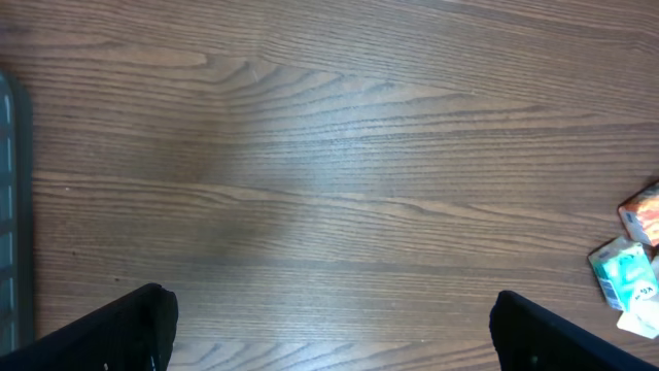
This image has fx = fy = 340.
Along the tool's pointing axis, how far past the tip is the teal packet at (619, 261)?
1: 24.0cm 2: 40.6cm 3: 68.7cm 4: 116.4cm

1

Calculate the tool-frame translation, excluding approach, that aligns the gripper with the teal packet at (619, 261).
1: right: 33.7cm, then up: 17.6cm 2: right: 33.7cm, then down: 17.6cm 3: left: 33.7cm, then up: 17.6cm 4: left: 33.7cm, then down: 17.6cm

2

